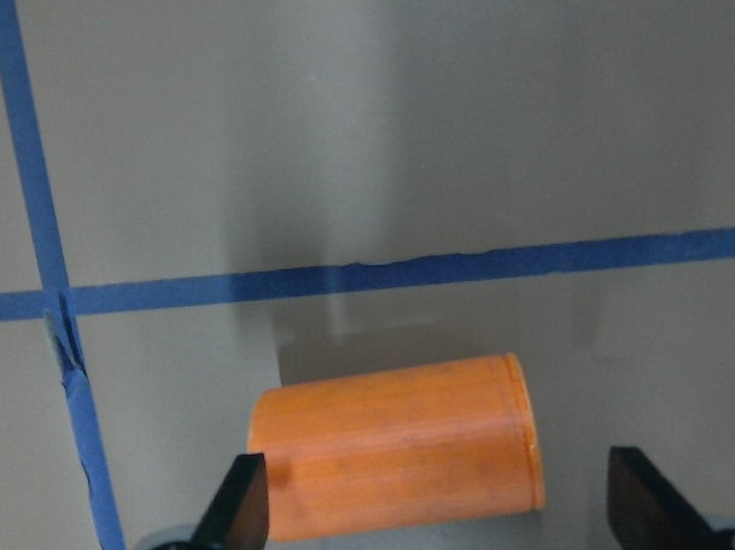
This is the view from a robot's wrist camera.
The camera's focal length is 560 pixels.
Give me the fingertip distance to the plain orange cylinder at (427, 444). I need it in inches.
0.3 inches
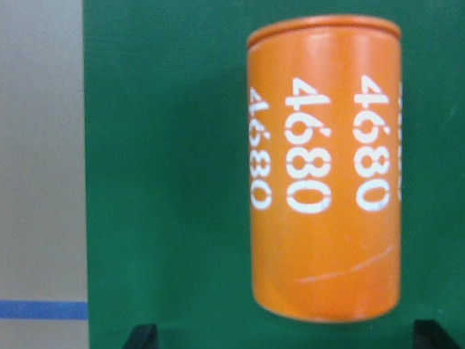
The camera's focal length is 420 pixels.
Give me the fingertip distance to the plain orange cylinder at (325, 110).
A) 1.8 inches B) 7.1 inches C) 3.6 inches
C
